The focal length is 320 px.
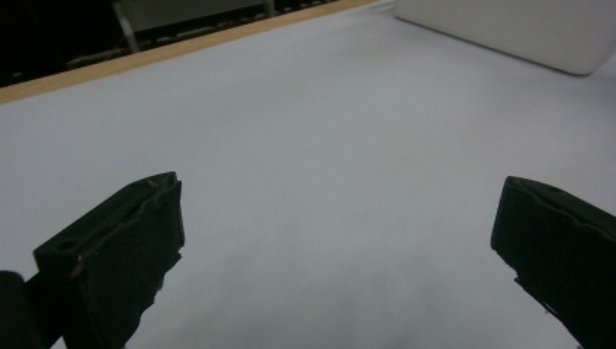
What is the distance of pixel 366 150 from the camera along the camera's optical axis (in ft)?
0.837

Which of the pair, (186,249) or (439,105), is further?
(439,105)

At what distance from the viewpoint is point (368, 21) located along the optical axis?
1.520 feet

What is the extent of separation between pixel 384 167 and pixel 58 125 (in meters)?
0.293

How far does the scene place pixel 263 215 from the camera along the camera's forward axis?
20.9 cm

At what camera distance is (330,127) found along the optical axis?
10.94 inches

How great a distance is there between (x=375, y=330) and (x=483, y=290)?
0.066 metres

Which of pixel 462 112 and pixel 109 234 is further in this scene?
pixel 462 112

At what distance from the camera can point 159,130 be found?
279 millimetres

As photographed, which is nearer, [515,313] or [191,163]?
[515,313]

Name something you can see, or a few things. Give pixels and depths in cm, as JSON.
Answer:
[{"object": "long white tray", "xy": [510, 29], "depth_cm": 35.4}]

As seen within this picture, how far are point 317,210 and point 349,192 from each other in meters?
0.028

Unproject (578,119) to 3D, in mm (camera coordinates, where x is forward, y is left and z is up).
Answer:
(281, -244, 50)

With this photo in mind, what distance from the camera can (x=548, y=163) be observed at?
0.794ft

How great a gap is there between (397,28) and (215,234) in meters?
0.390

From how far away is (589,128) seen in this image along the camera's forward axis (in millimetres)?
272

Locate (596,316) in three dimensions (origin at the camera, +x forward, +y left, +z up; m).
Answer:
(0.064, -0.058, -0.029)

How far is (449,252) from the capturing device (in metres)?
0.189
